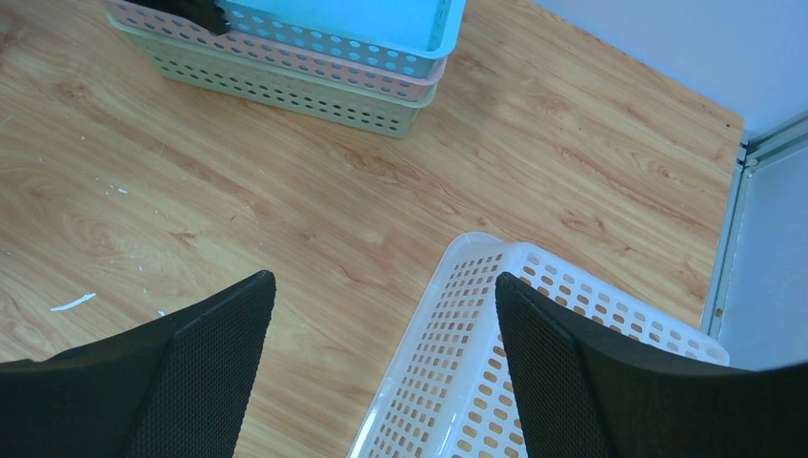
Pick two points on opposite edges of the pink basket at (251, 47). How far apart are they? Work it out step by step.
Real size ~ 25.7 cm
Edges: (129, 26), (437, 81)
Size in the image = sqrt((437 - 129)**2 + (81 - 26)**2) = 313 px
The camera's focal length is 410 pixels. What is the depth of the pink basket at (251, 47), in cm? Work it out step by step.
Distance from the camera = focal length * real size / size in the image = 410 * 25.7 / 313 = 33.7 cm
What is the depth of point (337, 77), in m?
0.353
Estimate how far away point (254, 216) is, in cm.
39.7
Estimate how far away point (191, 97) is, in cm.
42.8
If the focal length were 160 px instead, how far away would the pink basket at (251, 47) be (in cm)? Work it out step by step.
Distance from the camera = focal length * real size / size in the image = 160 * 25.7 / 313 = 13.1 cm
